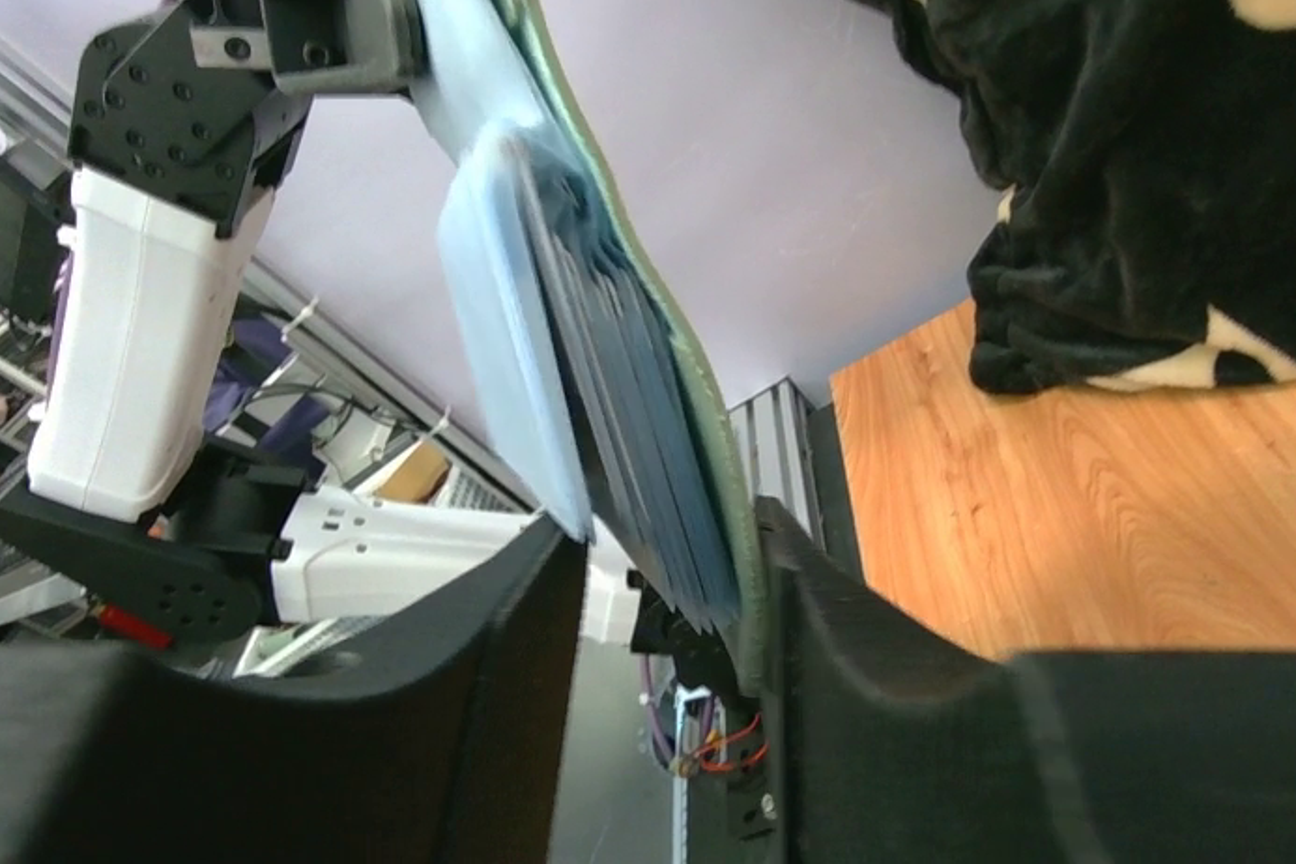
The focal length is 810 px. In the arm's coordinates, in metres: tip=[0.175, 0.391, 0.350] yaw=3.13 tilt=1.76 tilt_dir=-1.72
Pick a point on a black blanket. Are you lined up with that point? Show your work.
Black blanket: pixel (1231, 124)
Spot straight below the gripper: (670, 515)
Offset right in the image ≈ 0.212 m
Offset up in the image ≈ 0.294 m
Image right, in the arm's axes = (cos(yaw), sin(yaw)) = (cos(3.13), sin(3.13)) = (-1.000, 0.012)
Image up, in the arm's axes = (-sin(yaw), cos(yaw)) = (-0.012, -1.000)
Move = offset right × image right + offset up × image up = 0.212 × (-1.000, 0.012) + 0.294 × (-0.012, -1.000) = (-0.216, -0.291) m
Goal = tip + move = (0.175, 0.391) + (-0.216, -0.291) = (-0.041, 0.100) m
Length of the move = √((-0.216)² + (-0.291)²) = 0.362 m
Lined up (within 0.02 m)? 0.362 ≥ 0.02, so no
